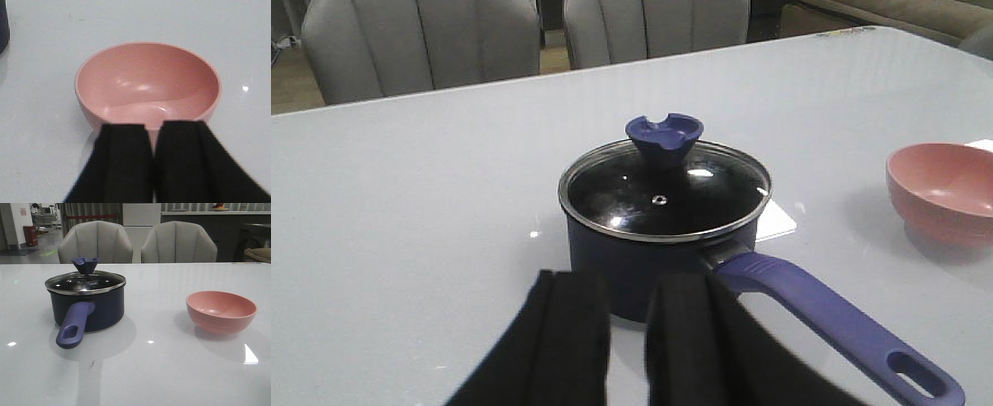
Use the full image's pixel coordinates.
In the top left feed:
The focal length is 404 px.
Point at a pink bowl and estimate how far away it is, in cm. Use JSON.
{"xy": [147, 81], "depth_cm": 44.3}
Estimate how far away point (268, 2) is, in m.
0.682
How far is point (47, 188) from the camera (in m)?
0.340
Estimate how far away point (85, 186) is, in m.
0.084
